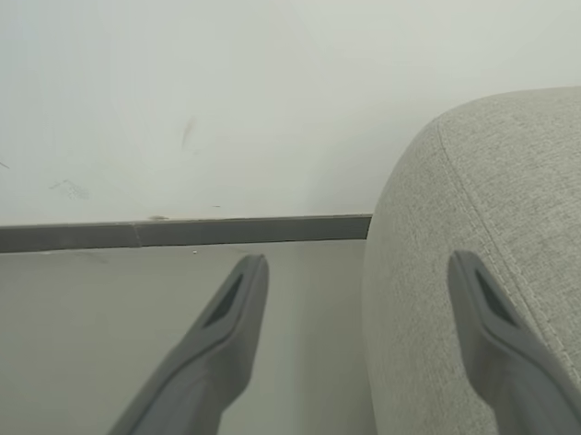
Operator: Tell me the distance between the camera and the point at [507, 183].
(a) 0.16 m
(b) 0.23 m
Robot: b
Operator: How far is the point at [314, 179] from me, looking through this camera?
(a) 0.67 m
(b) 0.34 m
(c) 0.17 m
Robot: a
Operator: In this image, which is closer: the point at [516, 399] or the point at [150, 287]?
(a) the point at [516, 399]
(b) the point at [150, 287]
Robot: a
